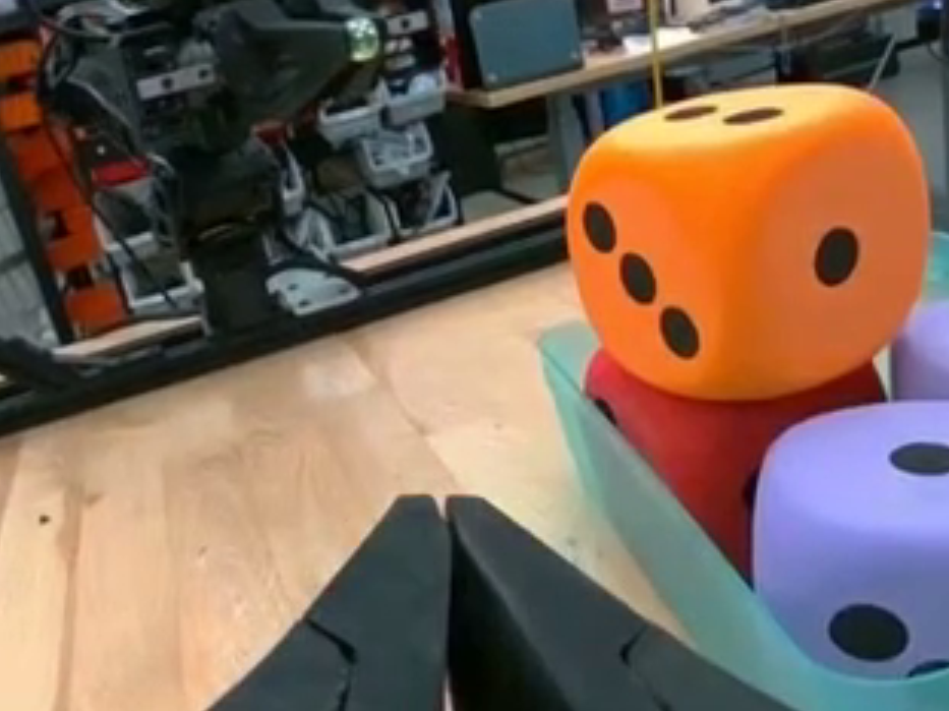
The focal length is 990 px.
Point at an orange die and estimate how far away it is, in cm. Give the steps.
Pixel: (752, 205)
Opposite edges: (569, 242), (929, 242)
Apparent span = 929 - 569 = 360 px
Physical span ≈ 10.5 cm
Depth = focal length * physical span / apparent span = 990 * 10.5 / 360 = 28.9 cm
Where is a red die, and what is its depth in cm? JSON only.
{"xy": [706, 440], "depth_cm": 30.2}
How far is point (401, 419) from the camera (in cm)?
56.0
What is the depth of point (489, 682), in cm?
8.1
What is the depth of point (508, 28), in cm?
213.4
